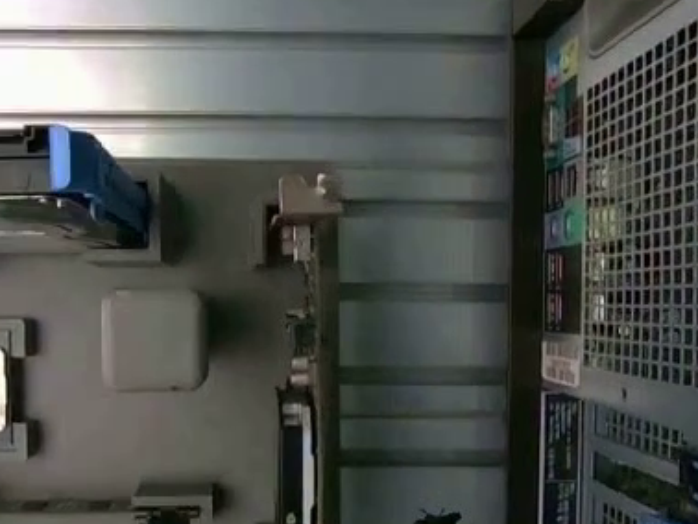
depth of point (409, 43)
(Unit: cm) Format: JSON
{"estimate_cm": 35.8}

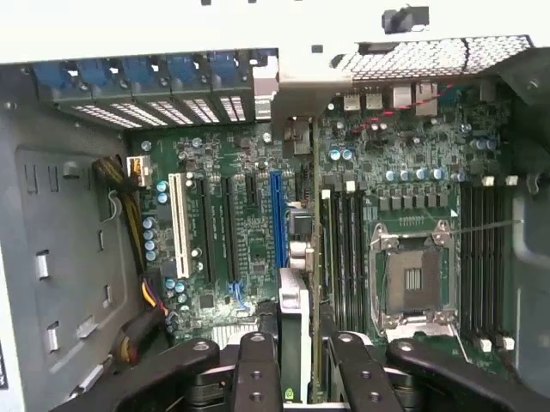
depth of point (517, 178)
(Unit: cm) Format: JSON
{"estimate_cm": 28.5}

